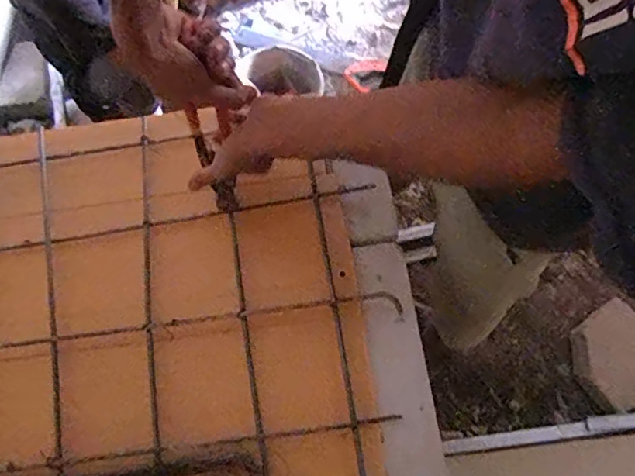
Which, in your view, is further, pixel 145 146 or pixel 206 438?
pixel 145 146

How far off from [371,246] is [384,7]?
1411mm

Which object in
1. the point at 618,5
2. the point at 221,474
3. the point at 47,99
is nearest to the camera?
the point at 618,5

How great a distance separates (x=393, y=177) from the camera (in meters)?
0.69

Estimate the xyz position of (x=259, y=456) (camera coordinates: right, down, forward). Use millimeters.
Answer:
(-64, 241, 562)

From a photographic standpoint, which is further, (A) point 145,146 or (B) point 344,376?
(A) point 145,146

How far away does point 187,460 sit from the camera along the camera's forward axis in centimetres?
56.3

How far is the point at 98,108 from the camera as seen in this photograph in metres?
1.37

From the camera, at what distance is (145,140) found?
715 mm

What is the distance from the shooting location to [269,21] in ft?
5.92

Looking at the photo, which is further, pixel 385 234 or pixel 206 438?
pixel 385 234

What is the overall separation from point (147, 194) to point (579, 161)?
52.5cm

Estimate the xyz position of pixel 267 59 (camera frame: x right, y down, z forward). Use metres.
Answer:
(-0.141, -0.504, 1.527)

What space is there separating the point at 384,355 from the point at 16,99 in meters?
1.53

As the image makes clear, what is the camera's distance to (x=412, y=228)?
671mm

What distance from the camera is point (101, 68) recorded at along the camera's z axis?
4.300ft

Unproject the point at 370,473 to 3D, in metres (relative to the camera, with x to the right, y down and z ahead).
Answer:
(0.059, 0.262, 0.567)

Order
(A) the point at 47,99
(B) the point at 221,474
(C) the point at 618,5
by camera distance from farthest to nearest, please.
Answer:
(A) the point at 47,99
(B) the point at 221,474
(C) the point at 618,5

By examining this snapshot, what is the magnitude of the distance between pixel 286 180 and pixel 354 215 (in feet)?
0.32

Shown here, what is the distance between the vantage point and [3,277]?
2.179 feet

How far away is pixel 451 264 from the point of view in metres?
0.64

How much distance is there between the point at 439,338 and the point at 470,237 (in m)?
0.13

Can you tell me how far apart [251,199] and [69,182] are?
25.2 cm
